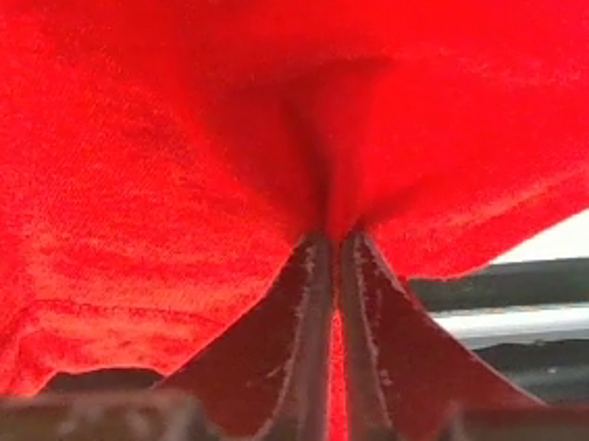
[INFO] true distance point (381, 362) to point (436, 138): 2.0 in
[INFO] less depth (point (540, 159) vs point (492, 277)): point (540, 159)
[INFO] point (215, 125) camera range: 4.9 in
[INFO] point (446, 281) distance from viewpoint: 6.7 in
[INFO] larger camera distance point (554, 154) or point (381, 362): point (554, 154)
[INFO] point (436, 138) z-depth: 5.0 in
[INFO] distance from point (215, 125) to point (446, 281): 2.7 in
